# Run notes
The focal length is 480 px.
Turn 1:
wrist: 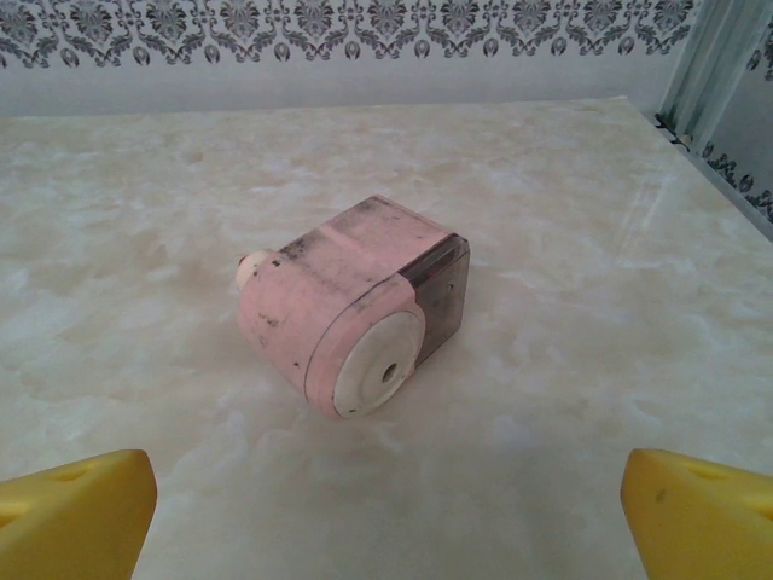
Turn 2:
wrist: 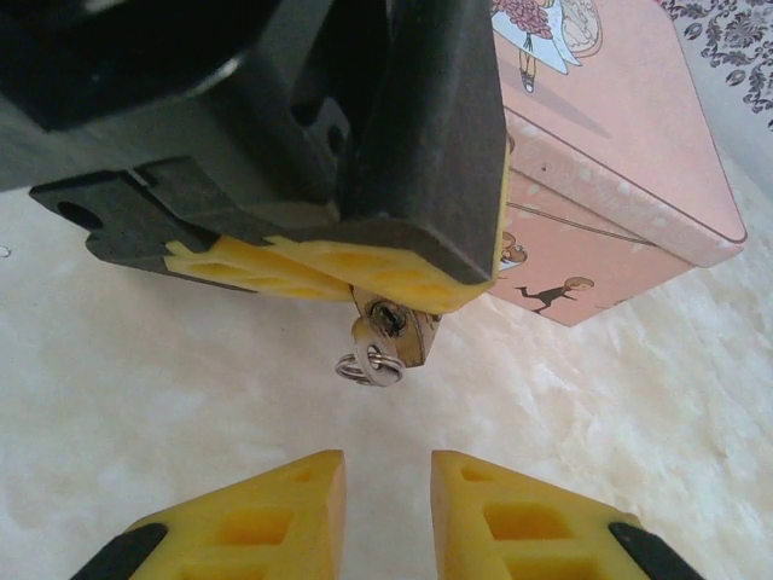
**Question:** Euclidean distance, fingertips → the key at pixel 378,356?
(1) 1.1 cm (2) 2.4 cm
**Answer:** 2

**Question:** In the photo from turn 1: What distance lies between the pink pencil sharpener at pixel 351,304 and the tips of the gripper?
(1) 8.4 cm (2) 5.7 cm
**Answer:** 1

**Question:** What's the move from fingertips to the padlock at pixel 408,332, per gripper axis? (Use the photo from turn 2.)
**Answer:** right 0.5 cm / up 1.7 cm / forward 2.6 cm

